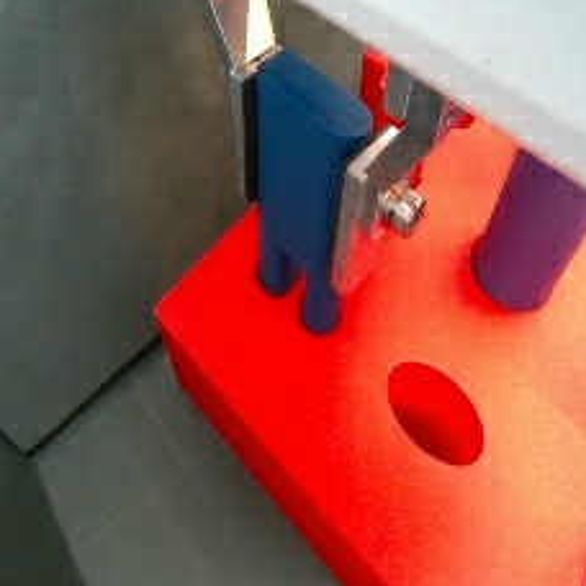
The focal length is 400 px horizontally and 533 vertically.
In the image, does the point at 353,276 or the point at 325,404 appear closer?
the point at 353,276

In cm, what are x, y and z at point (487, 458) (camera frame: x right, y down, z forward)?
(6.9, 4.4, 14.5)

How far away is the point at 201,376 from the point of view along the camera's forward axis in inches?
6.53

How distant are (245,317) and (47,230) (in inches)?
4.10

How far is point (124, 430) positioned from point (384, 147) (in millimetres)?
163

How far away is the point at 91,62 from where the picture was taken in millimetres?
197

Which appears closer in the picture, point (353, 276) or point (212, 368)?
point (353, 276)

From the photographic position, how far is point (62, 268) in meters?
0.193

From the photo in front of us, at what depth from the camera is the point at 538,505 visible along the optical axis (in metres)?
0.137

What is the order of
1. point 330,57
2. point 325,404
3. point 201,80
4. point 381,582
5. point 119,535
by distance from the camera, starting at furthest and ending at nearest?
1. point 330,57
2. point 201,80
3. point 119,535
4. point 325,404
5. point 381,582

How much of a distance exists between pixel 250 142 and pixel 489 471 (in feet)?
0.397

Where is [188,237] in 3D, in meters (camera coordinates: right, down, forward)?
(-0.059, -0.024, 0.227)

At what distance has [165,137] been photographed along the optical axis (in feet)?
0.718

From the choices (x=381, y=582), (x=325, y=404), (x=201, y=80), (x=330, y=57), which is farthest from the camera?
(x=330, y=57)

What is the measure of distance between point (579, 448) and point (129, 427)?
193 mm

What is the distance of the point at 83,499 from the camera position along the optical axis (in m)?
0.183

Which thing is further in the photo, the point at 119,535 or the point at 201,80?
the point at 201,80

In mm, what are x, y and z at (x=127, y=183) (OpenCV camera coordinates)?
(-87, -43, 209)

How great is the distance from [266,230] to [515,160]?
95 mm

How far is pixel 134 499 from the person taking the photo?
0.183 metres

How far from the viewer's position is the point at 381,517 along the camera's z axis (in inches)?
5.30

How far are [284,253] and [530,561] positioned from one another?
115mm

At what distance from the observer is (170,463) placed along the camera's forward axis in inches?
7.53
